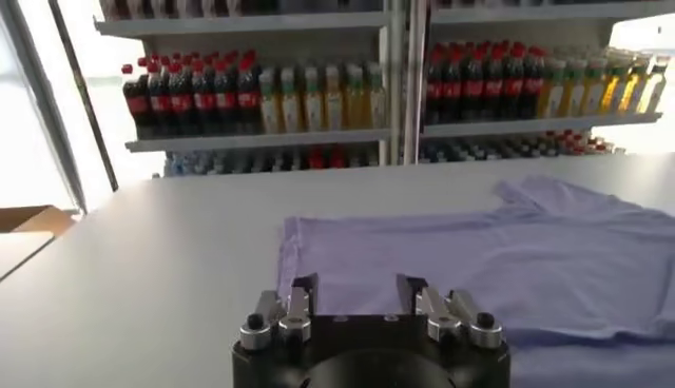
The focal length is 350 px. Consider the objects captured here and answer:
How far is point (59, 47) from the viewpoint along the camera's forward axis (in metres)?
1.608

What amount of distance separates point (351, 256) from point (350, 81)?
84.8cm

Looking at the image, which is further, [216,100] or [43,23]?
[43,23]

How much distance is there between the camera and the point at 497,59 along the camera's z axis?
114.8 cm

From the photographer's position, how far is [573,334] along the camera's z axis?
0.998 feet

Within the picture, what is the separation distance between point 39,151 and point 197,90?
1360mm

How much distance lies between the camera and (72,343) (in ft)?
1.074

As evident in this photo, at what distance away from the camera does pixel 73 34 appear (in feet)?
5.092

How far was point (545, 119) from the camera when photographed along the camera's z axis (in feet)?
3.974

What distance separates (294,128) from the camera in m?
1.180

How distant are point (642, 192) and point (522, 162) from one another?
0.191 metres

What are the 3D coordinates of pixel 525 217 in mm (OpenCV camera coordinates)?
(273, 26, 501)

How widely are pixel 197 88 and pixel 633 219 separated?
3.703ft

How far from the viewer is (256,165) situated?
1.350 metres

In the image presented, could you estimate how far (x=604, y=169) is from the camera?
25.58 inches

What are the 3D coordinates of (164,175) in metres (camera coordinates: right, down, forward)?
(-0.660, -0.091, 1.318)

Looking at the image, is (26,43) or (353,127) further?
(26,43)

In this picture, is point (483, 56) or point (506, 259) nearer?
point (506, 259)

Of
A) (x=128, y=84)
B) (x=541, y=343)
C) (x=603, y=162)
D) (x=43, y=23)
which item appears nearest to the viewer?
(x=541, y=343)

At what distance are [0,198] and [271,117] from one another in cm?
187.3

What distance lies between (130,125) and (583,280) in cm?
134.6

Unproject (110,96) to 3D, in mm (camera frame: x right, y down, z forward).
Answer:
(-1105, -501, 1677)

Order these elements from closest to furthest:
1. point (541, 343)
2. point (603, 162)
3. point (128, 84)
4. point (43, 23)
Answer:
1. point (541, 343)
2. point (603, 162)
3. point (128, 84)
4. point (43, 23)
